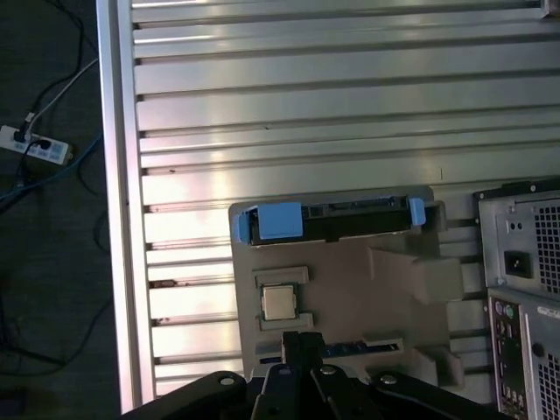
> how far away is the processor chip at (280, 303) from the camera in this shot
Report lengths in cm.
34.5
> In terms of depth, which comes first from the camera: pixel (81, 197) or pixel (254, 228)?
pixel (254, 228)
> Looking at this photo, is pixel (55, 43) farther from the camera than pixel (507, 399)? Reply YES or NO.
YES.
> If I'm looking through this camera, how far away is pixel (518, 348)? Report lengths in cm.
31.9
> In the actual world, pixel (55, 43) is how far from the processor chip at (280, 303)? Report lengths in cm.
136.3
